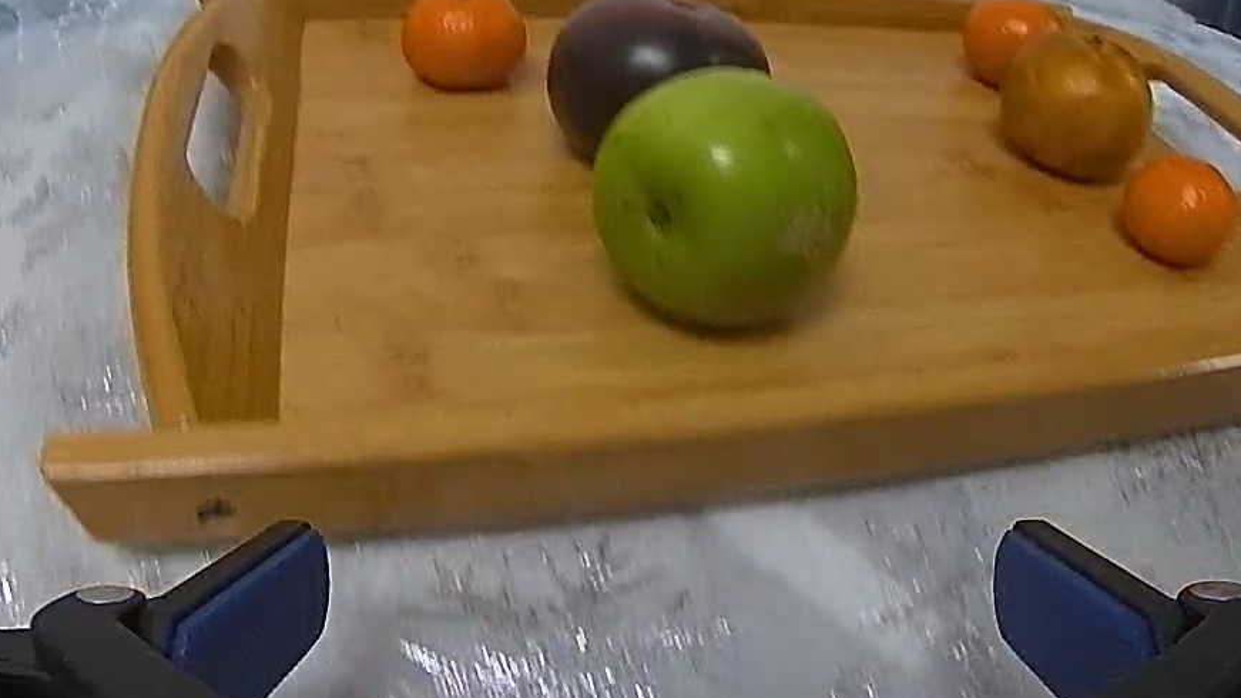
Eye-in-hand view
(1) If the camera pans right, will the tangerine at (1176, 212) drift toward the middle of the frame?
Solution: Yes
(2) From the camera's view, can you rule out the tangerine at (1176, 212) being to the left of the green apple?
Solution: Yes
